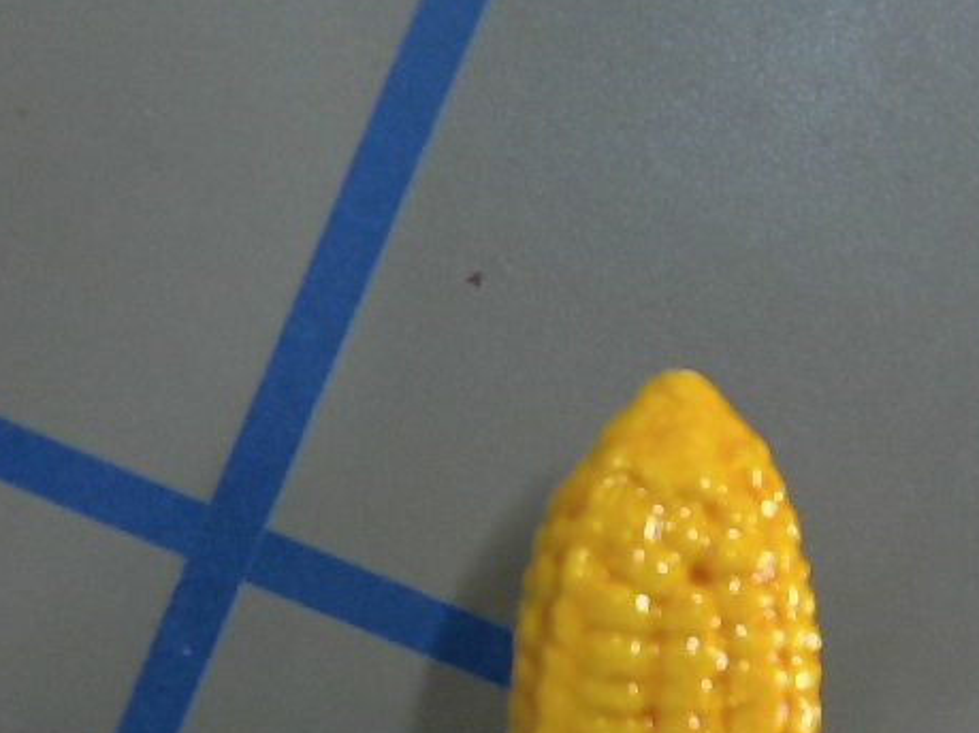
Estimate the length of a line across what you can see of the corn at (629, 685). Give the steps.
Physical span ≈ 4.0 cm
Opposite edges: (515, 685), (817, 685)
Span in pixels = 817 - 515 = 302 px
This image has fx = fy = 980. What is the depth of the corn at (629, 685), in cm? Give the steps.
Distance = focal length * physical span / span in pixels = 980 * 4.0 / 302 = 13.0 cm
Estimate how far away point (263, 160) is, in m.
0.16
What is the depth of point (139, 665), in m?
0.17
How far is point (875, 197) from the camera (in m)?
0.16
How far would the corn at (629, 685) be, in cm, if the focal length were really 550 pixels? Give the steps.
Distance = focal length * physical span / span in pixels = 550 * 4.0 / 302 = 7.3 cm
